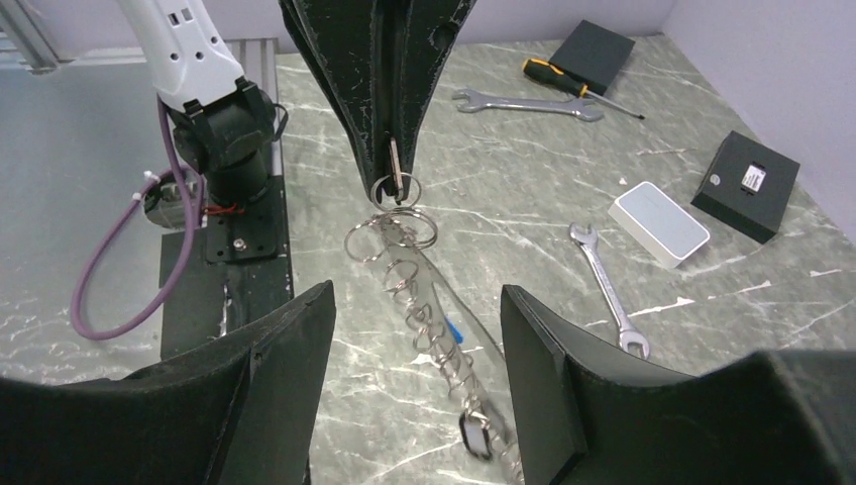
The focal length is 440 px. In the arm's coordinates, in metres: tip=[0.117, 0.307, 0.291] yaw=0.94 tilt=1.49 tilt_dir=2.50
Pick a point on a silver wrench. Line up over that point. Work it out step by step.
Silver wrench: pixel (583, 236)
Going straight down, the gripper lands at: (398, 449)
Gap right in the image ≈ 0.209 m
Gap up in the image ≈ 0.237 m
Image right, in the arm's axes = (cos(yaw), sin(yaw)) = (cos(0.94), sin(0.94)) = (0.590, 0.808)
Image up, in the arm's axes = (-sin(yaw), cos(yaw)) = (-0.808, 0.590)
Move = gap right × image right + gap up × image up = 0.209 × (0.590, 0.808) + 0.237 × (-0.808, 0.590) = (-0.068, 0.309) m
Target = tip + move = (0.117, 0.307) + (-0.068, 0.309) = (0.049, 0.616) m
Distance to move = √((-0.068)² + 0.309²) = 0.316 m
Lined up already (within 0.02 m)? 0.316 ≥ 0.02, so no
